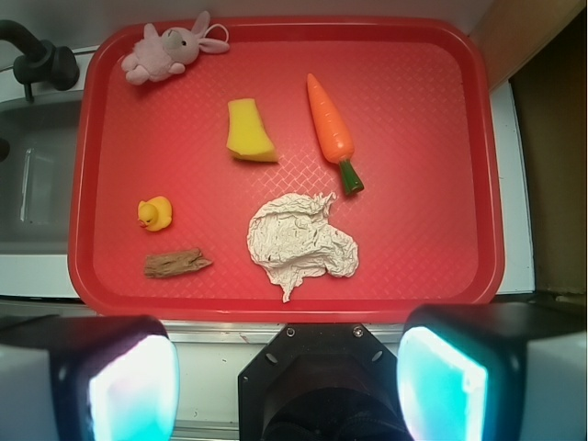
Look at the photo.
For the log: distance between the yellow duck seen at (x=154, y=214) and the wood chip seen at (x=175, y=265), in cm? Use a full sentence. A string stretched from the yellow duck seen at (x=154, y=214) to the wood chip seen at (x=175, y=265) would measure 5.3 cm.
For the log: distance between the point at (x=192, y=346) and the point at (x=315, y=39), in cm? Use a full sentence. A string stretched from the point at (x=192, y=346) to the point at (x=315, y=39) would measure 34.2 cm.
For the log: distance between the point at (x=95, y=95) and the point at (x=231, y=424), in cm? Use a full sentence. A string stretched from the point at (x=95, y=95) to the point at (x=231, y=424) would measure 36.7 cm.
For the log: distance between the point at (x=440, y=247) and the point at (x=240, y=250), in cm? Use a full sentence. A string stretched from the point at (x=440, y=247) to the point at (x=240, y=250) would measure 19.9 cm.
